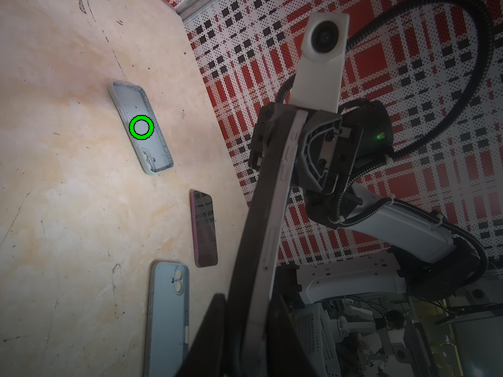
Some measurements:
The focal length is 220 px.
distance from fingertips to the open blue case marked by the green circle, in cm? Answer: About 36.1 cm.
